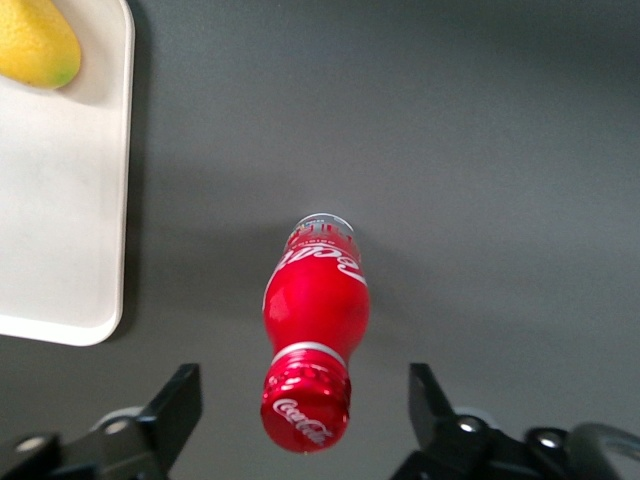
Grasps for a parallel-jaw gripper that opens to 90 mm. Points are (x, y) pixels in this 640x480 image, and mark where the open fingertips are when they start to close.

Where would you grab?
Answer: [[241, 342], [378, 347]]

